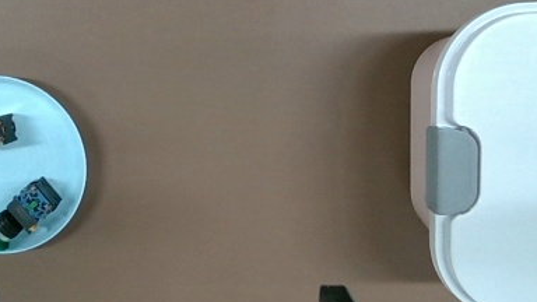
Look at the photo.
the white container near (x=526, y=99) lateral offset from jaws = 0.25 metres to the right
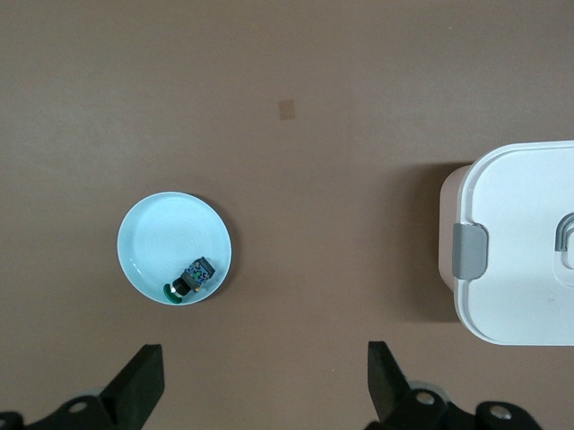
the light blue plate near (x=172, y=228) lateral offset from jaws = 0.18 metres to the left
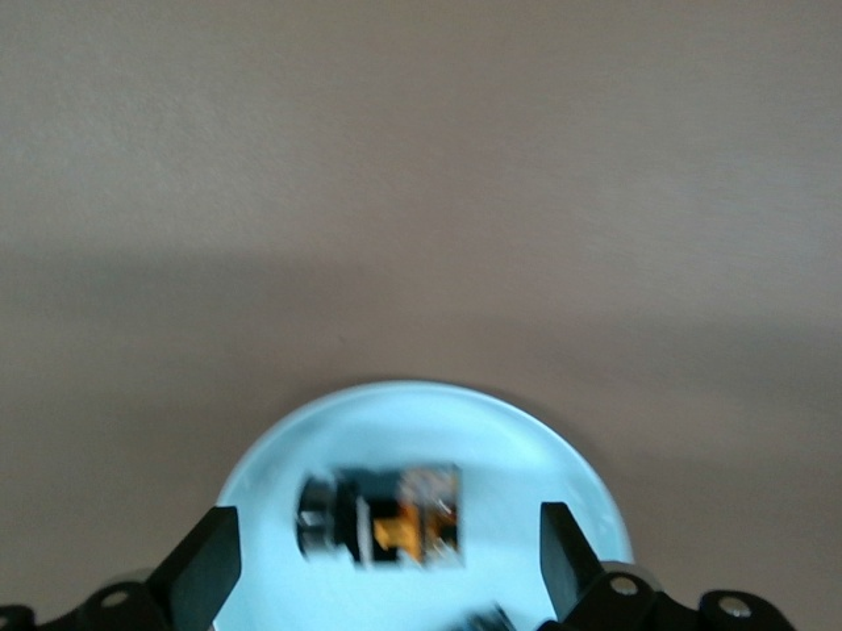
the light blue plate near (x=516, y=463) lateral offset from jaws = 0.05 metres to the right
